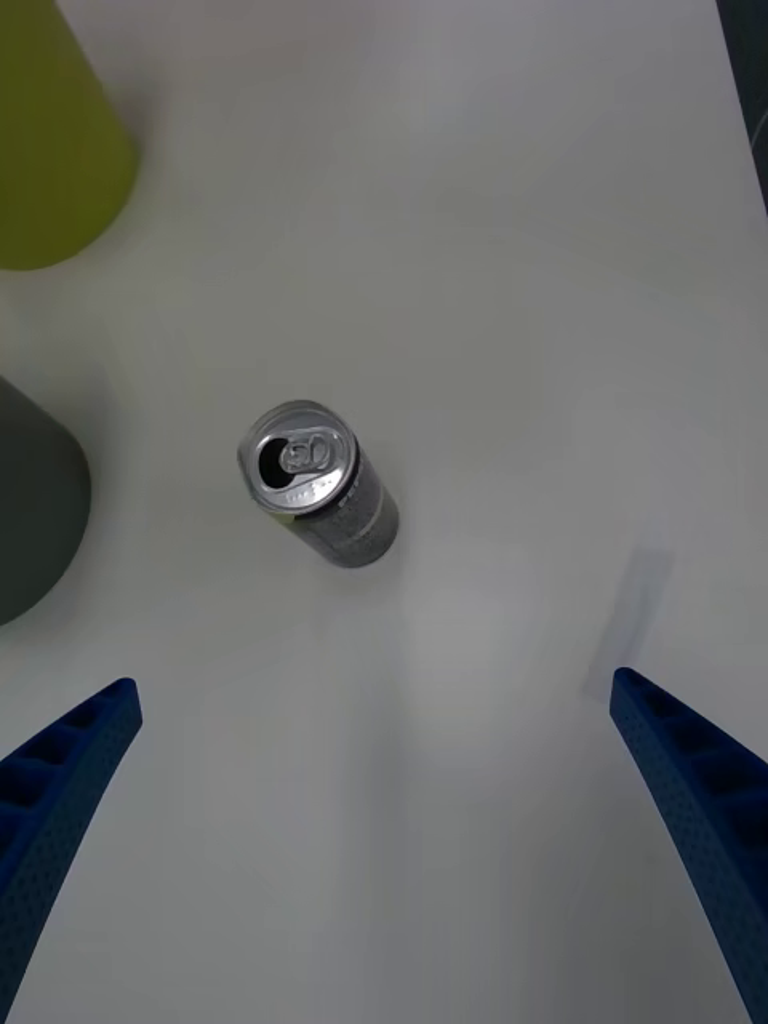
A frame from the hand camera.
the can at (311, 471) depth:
265 millimeters
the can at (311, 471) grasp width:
47 millimeters
